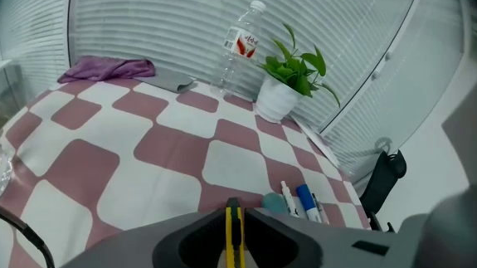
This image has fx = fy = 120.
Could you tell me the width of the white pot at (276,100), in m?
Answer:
The white pot at (276,100): about 0.085 metres.
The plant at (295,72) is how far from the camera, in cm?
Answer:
Around 21.2 centimetres.
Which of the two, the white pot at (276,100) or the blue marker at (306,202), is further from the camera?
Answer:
The white pot, I'd say.
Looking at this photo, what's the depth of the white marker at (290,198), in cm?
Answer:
About 15.3 centimetres from the camera.
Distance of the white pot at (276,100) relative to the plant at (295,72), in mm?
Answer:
Around 72 millimetres, point to point.
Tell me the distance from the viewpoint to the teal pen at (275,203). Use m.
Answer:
It's about 0.130 metres away.
